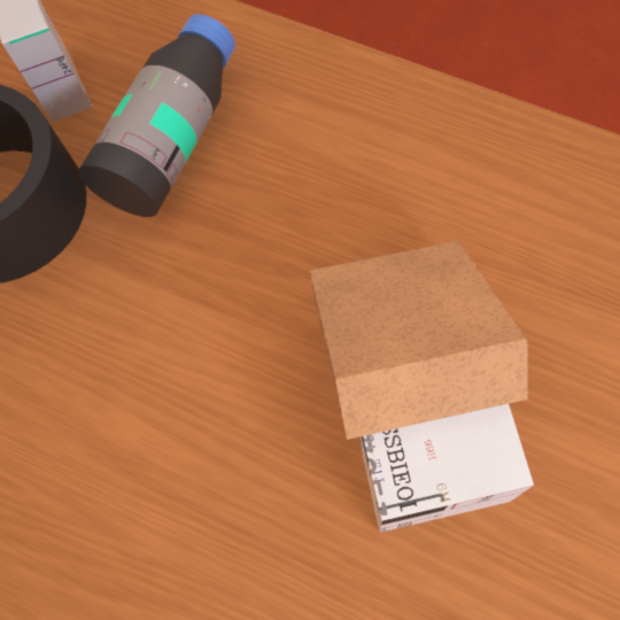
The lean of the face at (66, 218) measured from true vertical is 0 deg.
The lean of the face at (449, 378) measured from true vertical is 36 deg.
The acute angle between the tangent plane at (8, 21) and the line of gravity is 90 deg.
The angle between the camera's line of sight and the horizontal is 67 deg.
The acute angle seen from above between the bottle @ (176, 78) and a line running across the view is 68 deg.
